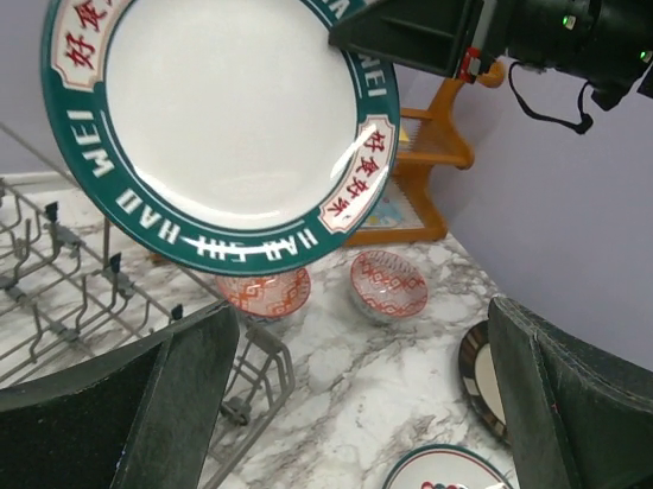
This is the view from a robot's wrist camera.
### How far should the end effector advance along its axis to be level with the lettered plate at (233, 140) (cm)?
14.9cm or so.

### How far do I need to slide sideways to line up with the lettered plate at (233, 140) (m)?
0.082m left or so.

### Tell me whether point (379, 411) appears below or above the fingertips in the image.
In the image, point (379, 411) is below the fingertips.

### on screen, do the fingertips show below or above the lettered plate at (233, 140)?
In the image, the fingertips are below the lettered plate at (233, 140).

